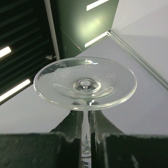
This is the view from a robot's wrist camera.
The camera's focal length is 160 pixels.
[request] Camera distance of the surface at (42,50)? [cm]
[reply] Roughly 244.0 cm.
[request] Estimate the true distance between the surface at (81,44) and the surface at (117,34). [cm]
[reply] Somewhere around 107.8 cm.
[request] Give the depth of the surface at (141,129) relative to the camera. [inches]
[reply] Close to 31.6 in.
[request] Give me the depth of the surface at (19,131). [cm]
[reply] 77.4 cm or so.
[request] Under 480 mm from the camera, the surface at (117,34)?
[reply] No.
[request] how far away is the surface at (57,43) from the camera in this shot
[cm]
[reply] It's about 228.4 cm away.
